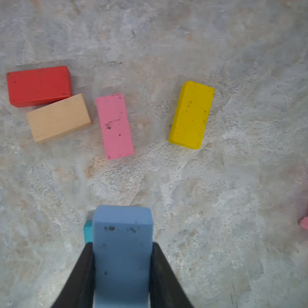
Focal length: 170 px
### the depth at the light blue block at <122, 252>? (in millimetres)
approximately 79 mm

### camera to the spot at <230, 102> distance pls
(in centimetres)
approximately 21.1 cm

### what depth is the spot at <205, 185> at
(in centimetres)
approximately 20.4 cm

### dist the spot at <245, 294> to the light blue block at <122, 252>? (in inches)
approximately 8.0 in

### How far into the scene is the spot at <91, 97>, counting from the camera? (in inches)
approximately 7.1 in

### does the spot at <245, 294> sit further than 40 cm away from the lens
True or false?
false

